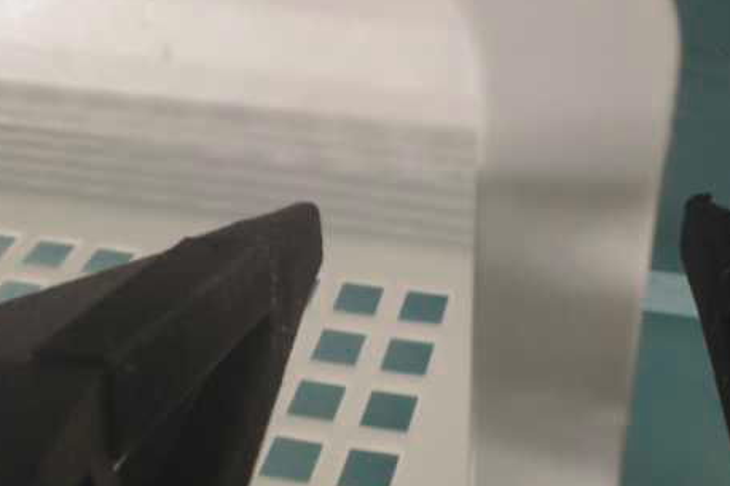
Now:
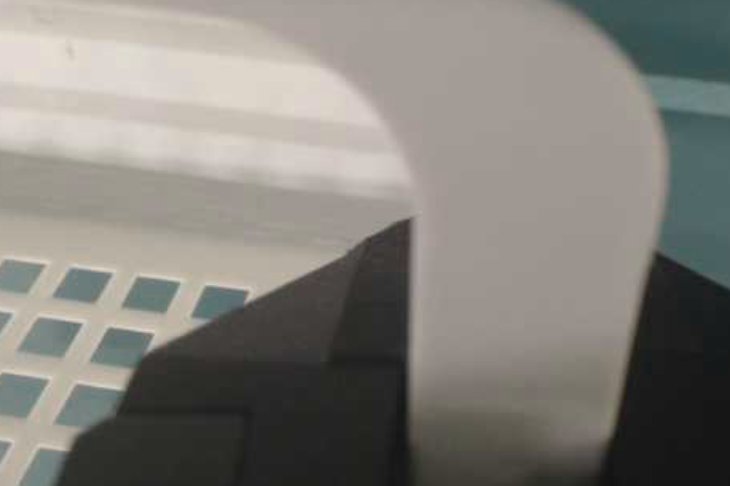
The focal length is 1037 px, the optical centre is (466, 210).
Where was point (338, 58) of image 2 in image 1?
moved
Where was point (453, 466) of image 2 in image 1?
out of view
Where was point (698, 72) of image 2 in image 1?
out of view
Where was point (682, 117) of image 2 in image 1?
out of view
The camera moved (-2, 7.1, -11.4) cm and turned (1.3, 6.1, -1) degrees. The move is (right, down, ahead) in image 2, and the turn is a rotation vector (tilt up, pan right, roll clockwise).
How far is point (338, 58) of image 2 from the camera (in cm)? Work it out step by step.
Match in image 1: it moved, so can't triangulate
Estimated depth ≈ 7.7 cm
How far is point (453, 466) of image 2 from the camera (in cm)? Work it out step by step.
Match in image 1: out of view, so can't triangulate
Estimated depth ≈ 9.3 cm
